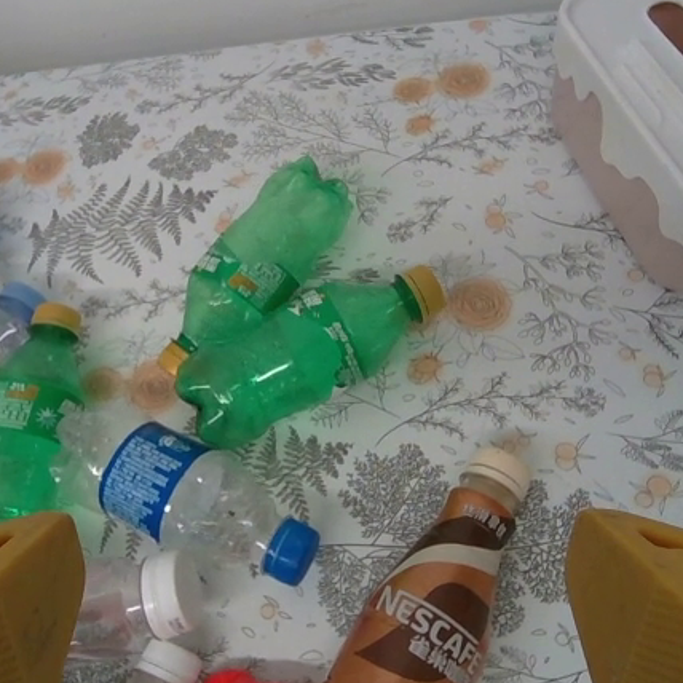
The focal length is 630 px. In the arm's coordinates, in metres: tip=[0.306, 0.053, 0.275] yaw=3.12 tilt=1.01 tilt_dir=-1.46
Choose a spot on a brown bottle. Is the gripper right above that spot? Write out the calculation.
Brown bottle: pixel (417, 642)
Spot straight below the gripper: (420, 635)
Gap right in the picture ≈ -0.001 m
Gap up in the picture ≈ -0.003 m
Picture right, in the arm's axes = (cos(yaw), sin(yaw)) = (cos(3.12), sin(3.12)) = (-1.000, 0.022)
Picture up, in the arm's axes = (-sin(yaw), cos(yaw)) = (-0.022, -1.000)
Move = gap right · picture right + gap up · picture up = -0.001 · (-1.000, 0.022) + (-0.003) · (-0.022, -1.000) = (0.001, 0.003) m
Goal = tip + move = (0.306, 0.053) + (0.001, 0.003) = (0.307, 0.056) m
Length of the move = √(0.001² + 0.003²) = 0.003 m
Lined up (within 0.02 m)? 0.003 < 0.02, so yes
